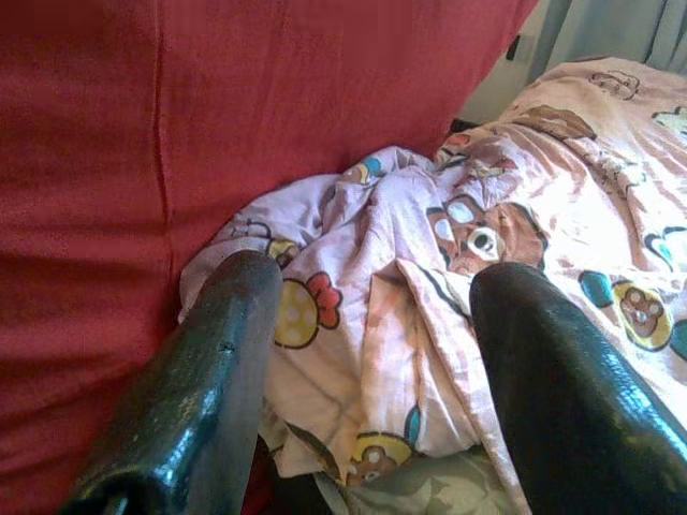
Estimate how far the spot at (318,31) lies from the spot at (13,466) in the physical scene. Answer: 480 mm
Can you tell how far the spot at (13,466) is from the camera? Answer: 400 mm
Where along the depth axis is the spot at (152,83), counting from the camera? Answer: 270 mm
